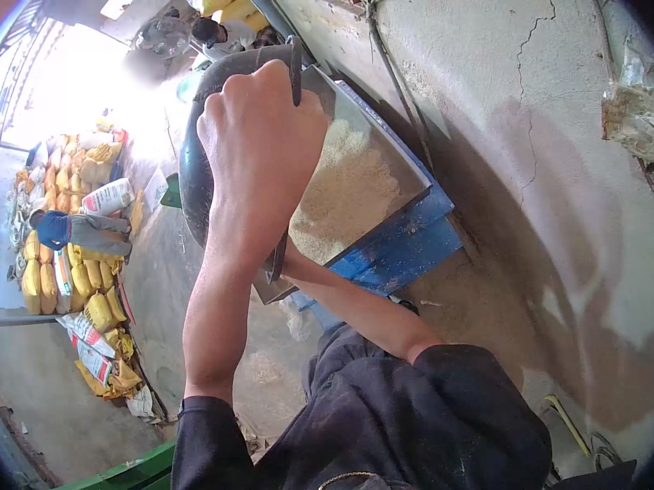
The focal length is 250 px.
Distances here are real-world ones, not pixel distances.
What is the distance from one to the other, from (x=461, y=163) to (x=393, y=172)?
57.7 cm

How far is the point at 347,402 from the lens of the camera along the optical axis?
0.29 m

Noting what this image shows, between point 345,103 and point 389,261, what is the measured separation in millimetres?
470

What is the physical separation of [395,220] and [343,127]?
0.31 m

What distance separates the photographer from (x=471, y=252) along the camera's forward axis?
1297 millimetres

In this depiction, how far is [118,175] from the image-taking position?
106.13 inches

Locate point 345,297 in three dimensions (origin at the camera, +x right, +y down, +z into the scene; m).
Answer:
(0.030, 0.086, 0.405)

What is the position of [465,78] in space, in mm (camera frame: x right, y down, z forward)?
(353, -428, 460)

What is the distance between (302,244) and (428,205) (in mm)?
387

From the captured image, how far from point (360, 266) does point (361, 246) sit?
0.195ft

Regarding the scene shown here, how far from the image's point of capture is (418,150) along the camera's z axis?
1.14 m

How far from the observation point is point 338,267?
78.2 cm

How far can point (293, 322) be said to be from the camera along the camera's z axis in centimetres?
168.2

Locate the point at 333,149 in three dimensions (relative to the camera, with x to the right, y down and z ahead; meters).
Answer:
(0.017, -0.245, 0.609)

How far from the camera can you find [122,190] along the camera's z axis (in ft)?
8.23

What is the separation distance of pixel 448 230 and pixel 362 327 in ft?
1.42

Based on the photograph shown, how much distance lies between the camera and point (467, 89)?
0.50m

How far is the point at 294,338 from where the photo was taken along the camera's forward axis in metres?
1.67
